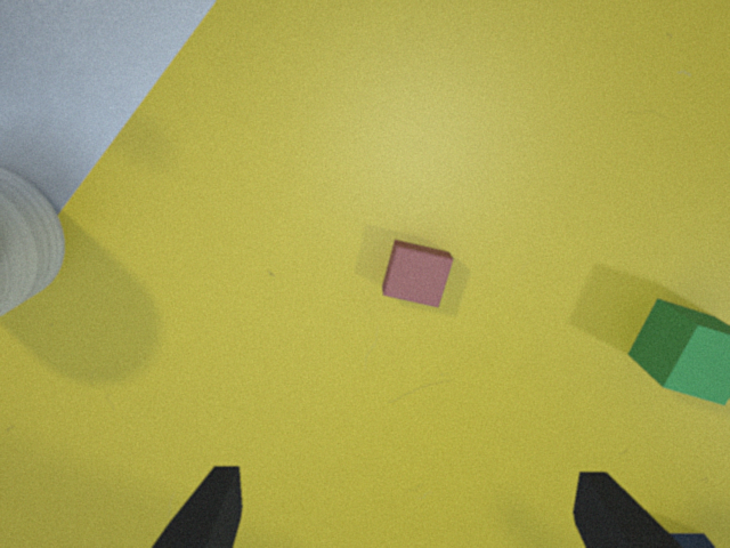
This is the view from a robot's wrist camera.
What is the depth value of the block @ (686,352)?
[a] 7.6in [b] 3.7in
a

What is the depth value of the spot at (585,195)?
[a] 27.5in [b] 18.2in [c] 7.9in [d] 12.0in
c

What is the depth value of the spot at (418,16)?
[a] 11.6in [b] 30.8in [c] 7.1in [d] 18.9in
c

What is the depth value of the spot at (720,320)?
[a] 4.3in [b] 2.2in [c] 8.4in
c

